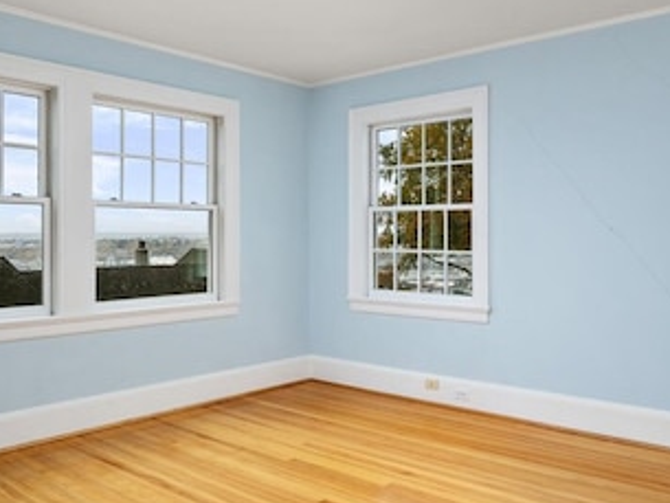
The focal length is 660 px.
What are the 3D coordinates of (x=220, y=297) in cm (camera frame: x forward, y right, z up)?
(523, -88, -36)

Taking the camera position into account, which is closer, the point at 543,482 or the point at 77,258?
the point at 543,482

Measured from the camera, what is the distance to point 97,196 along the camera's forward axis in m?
4.52

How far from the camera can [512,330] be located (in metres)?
4.53

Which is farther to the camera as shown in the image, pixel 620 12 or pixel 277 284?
pixel 277 284

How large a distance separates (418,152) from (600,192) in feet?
5.21

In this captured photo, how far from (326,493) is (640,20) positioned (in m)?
3.28

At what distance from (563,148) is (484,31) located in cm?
94

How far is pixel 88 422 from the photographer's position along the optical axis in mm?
4395

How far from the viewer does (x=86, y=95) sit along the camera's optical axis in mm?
4359

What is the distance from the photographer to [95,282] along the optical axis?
450 cm

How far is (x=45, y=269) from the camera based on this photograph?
14.1ft

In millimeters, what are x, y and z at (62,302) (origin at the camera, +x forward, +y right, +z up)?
(4289, -1720, -315)

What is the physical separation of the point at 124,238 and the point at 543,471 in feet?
10.3

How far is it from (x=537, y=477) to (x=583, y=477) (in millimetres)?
240

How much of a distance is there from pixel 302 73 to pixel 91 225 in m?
2.14

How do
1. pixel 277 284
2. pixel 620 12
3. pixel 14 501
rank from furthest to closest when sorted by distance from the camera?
1. pixel 277 284
2. pixel 620 12
3. pixel 14 501

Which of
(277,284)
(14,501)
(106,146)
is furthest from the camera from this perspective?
(277,284)

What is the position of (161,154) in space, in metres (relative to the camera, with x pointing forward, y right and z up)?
(4.93, -1.28, 0.72)

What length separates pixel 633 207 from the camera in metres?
3.96

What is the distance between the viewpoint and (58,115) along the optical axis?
425 centimetres

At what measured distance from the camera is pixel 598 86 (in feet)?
13.4
